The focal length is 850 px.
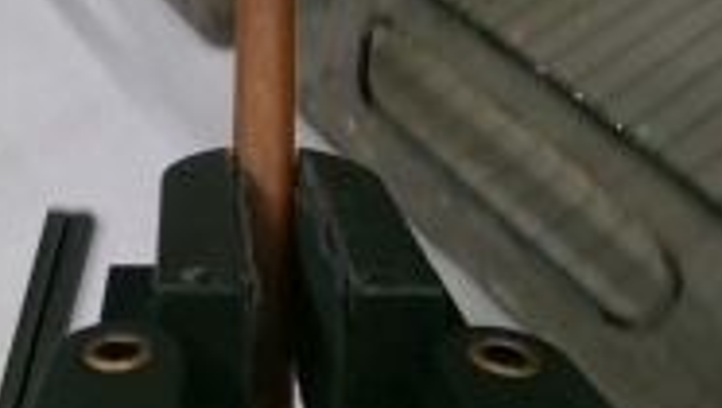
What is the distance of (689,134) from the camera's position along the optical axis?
0.845ft

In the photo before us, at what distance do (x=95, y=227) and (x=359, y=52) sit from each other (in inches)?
3.43

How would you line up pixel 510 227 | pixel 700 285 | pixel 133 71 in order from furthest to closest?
pixel 133 71
pixel 510 227
pixel 700 285

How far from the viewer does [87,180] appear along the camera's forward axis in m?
0.236

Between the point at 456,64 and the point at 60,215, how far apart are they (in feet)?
0.375

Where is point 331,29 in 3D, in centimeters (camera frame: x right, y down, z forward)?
(-0.8, -4.3, 20.9)

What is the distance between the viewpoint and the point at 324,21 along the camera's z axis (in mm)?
210

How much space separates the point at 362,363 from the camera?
2.95 inches

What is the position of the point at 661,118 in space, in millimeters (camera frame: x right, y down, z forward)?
(82, -25, 260)

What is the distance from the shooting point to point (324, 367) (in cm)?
8.0

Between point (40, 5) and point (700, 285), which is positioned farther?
point (40, 5)

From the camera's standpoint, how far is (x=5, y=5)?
27.6cm

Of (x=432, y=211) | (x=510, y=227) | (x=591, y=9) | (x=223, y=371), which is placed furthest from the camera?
(x=591, y=9)

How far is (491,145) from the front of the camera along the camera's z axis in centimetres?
24.9

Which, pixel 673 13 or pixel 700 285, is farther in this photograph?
pixel 673 13

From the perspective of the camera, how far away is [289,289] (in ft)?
0.299

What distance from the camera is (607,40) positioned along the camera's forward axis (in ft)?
0.906

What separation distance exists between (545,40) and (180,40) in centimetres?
11.4

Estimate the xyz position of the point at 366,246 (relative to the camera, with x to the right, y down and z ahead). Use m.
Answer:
(0.000, 0.004, 0.080)

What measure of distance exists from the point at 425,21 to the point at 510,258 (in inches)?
2.34

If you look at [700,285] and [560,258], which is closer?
[700,285]

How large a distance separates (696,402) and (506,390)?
0.418ft
